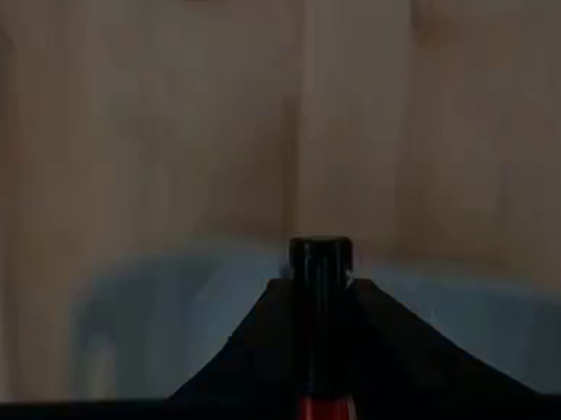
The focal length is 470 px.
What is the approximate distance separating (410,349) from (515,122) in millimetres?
176

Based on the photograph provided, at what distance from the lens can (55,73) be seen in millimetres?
209

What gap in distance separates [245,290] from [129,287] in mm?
56

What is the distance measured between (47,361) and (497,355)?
8.76 inches

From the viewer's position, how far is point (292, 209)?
8.58 inches

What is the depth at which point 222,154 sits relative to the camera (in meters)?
0.21

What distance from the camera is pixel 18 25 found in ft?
0.68

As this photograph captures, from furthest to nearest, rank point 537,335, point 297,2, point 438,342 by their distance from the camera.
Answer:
point 537,335 > point 297,2 > point 438,342

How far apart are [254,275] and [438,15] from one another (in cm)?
14.2

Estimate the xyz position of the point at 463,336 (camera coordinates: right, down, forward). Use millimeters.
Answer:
(89, 62, 226)

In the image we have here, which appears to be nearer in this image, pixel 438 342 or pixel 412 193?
pixel 438 342

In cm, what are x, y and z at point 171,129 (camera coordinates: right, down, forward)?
(-4.9, -3.6, 21.3)

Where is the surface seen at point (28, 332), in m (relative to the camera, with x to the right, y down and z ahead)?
(-0.124, 0.060, 0.229)

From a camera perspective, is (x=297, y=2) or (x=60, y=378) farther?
(x=60, y=378)

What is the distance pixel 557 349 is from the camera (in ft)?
0.74

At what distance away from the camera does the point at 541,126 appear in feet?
0.69

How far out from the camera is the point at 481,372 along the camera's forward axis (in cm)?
6.3

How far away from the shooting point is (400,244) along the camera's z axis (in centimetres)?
22.0

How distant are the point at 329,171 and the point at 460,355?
0.499 ft

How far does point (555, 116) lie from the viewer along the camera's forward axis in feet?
0.69

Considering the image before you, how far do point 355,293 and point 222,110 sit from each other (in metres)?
0.14

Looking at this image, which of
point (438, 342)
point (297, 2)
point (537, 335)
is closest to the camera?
point (438, 342)

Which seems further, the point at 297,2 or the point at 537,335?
the point at 537,335
